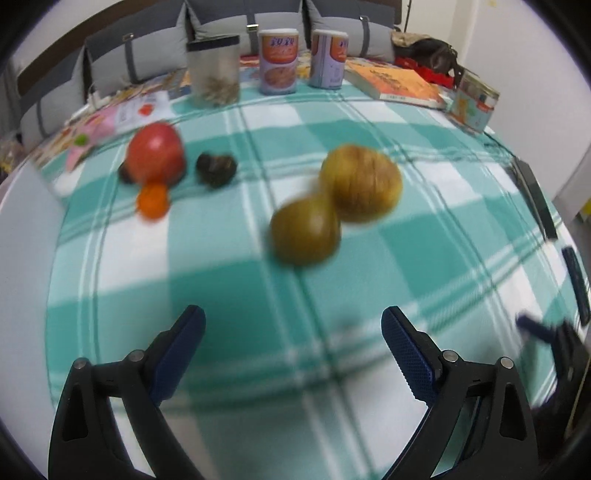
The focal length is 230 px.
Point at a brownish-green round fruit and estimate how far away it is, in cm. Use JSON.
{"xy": [304, 227], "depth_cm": 13.1}
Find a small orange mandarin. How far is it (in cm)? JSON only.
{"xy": [152, 204], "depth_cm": 16.6}
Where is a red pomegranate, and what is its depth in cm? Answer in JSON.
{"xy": [154, 157], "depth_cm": 16.2}
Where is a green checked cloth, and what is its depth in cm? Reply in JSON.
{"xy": [294, 385], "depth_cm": 11.9}
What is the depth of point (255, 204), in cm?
19.0
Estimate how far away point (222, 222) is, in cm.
17.9
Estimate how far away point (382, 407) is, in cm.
11.0
